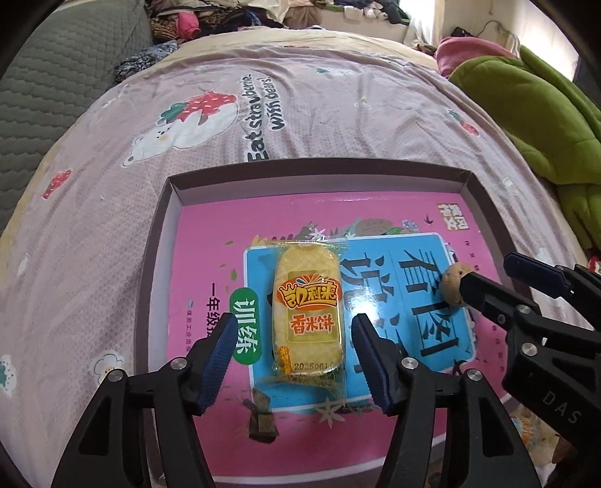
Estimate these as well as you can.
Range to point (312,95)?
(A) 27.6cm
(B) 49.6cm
A
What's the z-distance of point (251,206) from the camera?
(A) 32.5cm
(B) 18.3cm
B
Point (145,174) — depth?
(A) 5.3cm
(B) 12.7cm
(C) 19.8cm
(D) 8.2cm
C
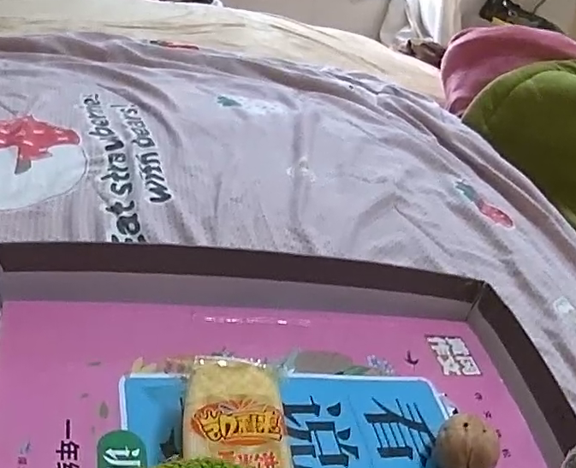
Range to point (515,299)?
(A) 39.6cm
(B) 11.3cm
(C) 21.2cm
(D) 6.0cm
A
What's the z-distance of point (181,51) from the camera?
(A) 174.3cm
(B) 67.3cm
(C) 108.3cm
B
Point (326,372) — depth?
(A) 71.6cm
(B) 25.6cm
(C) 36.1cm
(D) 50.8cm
B
